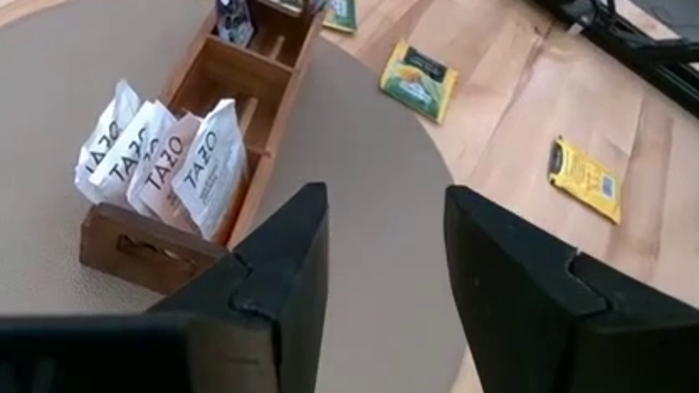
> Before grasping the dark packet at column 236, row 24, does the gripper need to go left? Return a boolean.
true
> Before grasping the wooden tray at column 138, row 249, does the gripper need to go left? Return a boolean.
true
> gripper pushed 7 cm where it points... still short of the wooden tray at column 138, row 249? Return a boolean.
true
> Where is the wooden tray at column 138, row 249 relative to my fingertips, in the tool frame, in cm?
left 11.2 cm, down 10.0 cm, forward 13.8 cm
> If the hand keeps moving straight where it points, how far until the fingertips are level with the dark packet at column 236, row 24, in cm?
30.2 cm
